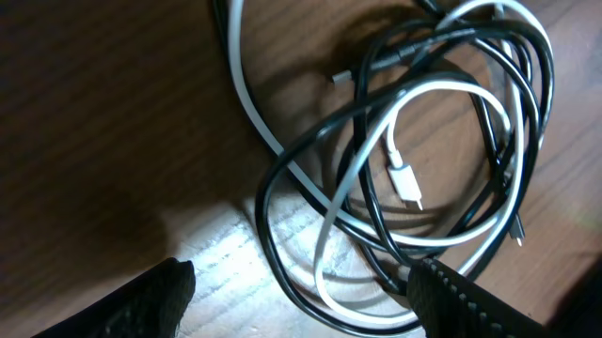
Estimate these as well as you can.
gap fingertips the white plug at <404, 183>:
68 millimetres.
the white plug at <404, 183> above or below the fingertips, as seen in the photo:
Above.
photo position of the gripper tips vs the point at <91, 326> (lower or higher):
Higher.
